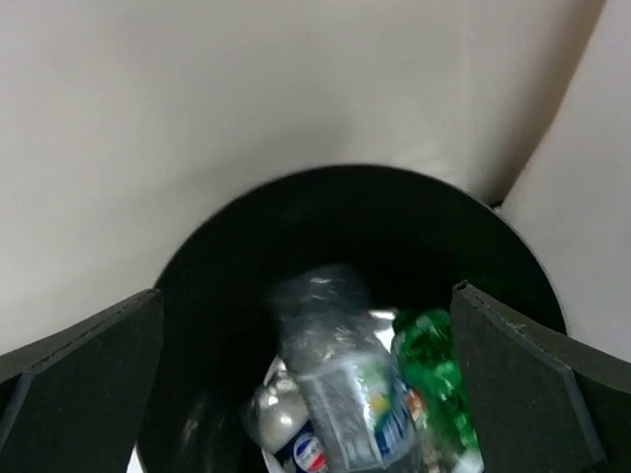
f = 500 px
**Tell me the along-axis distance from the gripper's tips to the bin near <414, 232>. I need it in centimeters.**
about 12.2 cm

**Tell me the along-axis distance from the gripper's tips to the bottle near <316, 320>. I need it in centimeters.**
about 10.6 cm

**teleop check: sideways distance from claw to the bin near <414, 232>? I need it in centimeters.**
right 6.4 cm

